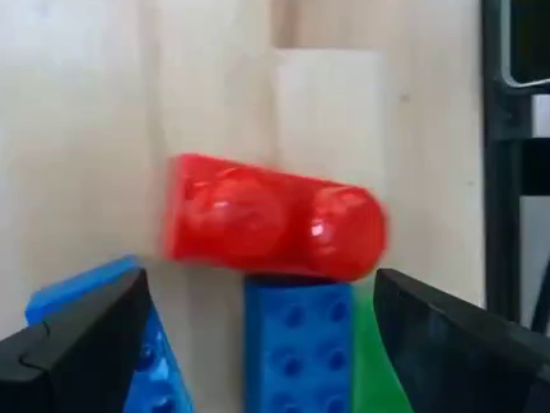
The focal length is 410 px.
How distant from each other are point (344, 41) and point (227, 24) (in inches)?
1.72

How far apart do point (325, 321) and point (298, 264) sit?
0.86 inches

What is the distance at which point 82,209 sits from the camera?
11.8cm

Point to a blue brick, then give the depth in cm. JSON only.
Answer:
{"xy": [298, 355], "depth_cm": 12.5}

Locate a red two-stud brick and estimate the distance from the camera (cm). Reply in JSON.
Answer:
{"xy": [271, 227], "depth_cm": 11.3}

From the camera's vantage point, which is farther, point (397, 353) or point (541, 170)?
point (541, 170)

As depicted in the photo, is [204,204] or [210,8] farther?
[210,8]

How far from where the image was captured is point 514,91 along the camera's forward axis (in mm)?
172

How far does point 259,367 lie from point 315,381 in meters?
0.02

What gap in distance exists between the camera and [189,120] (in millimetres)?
130

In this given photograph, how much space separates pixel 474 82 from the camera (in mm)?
177

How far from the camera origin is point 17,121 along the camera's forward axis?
10.9cm

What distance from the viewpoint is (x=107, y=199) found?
12.1 cm

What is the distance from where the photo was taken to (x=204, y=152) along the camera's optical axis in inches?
5.22

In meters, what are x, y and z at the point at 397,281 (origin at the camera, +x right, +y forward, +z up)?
(0.029, 0.100, -0.018)

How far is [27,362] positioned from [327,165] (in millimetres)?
117

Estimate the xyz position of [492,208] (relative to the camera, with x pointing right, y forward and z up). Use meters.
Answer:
(0.091, 0.185, -0.001)

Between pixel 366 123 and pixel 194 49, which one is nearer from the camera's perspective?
pixel 194 49

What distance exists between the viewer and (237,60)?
0.14 m
